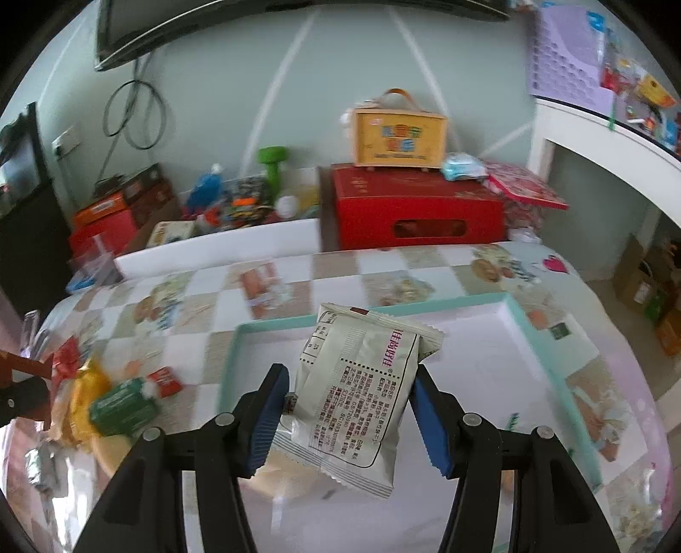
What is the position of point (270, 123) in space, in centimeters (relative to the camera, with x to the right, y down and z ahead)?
(-18.0, -42.3, 50.7)

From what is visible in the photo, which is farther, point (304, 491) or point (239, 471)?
point (304, 491)

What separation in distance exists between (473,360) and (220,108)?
0.71 m

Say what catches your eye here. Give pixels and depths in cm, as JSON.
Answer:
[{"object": "crinkly white printed sachet", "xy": [362, 400], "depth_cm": 10.1}, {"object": "checked tablecloth", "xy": [341, 268], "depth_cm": 34.0}, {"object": "shallow mint-rimmed tray", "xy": [549, 362], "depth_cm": 18.7}]

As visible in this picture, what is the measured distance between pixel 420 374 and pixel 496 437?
0.05m

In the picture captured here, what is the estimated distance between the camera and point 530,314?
0.26 m

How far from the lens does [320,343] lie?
4.57 inches

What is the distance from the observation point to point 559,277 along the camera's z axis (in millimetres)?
303

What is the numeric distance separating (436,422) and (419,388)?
2.1 centimetres

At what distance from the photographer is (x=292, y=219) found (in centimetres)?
44.7

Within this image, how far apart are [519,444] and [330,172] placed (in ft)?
2.18

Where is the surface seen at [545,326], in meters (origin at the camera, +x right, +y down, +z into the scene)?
(0.236, 0.031, 0.241)

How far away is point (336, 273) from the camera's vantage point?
0.33 metres

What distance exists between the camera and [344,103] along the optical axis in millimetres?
486

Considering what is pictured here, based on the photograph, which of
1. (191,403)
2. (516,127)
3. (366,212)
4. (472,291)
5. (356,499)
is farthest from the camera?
(516,127)

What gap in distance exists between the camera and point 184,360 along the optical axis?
24.6 cm

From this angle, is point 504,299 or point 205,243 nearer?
point 504,299

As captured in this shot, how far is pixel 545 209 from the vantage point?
1.596 ft
